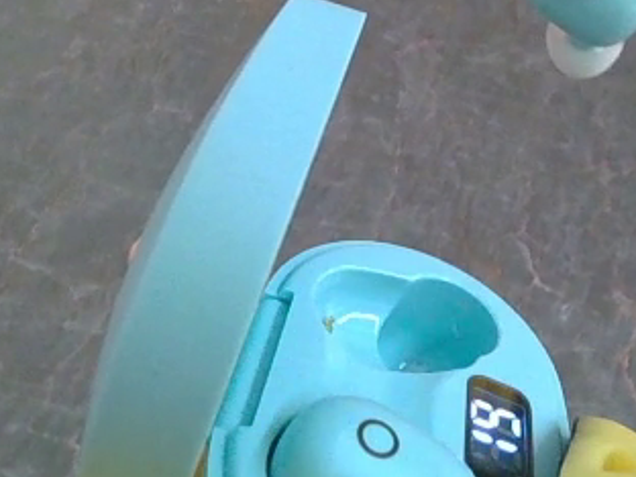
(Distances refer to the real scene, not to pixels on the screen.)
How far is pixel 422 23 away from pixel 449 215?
21.5cm

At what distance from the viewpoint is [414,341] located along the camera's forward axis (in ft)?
0.36

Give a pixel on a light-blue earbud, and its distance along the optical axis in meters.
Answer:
(590, 5), 0.117 meters

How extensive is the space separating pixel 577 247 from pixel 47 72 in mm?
361

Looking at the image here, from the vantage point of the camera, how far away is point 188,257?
0.193ft

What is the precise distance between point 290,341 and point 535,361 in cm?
3.3

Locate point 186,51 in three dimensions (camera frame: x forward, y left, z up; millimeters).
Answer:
(568, 93, 133)

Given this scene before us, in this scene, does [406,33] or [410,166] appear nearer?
[410,166]

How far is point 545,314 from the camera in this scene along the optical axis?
1.480 feet

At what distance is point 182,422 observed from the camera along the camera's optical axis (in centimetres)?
6.3

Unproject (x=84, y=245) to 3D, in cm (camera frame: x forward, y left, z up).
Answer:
(44.1, 12.5, -0.3)

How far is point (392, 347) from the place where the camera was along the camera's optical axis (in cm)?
11.0

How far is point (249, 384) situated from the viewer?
0.08 metres

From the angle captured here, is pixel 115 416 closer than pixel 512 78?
Yes

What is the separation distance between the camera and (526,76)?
1.996 ft

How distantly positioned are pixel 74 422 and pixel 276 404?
316mm

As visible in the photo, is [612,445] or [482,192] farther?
[482,192]

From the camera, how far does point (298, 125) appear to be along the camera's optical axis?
0.217ft
